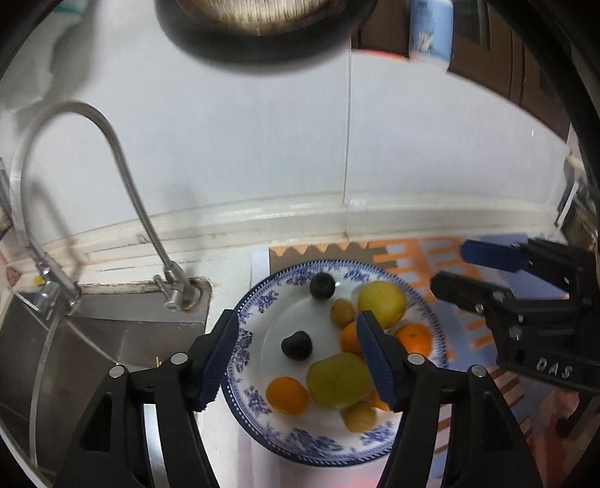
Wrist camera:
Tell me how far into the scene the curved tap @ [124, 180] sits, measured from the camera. Around 149 millimetres.
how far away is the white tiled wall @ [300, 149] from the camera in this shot Around 248 millimetres.
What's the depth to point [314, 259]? Around 282 millimetres.
